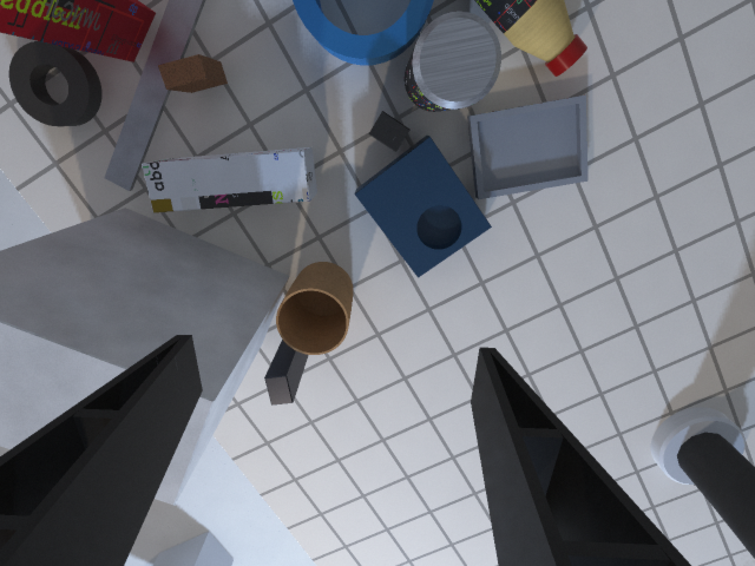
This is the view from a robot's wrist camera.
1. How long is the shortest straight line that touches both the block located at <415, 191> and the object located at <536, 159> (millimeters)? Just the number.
5
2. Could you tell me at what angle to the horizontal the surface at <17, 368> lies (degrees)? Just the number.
0
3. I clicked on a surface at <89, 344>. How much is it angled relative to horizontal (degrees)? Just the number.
90
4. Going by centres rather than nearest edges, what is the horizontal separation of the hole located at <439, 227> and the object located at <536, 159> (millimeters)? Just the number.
102
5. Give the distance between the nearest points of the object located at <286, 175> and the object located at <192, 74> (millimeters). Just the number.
53
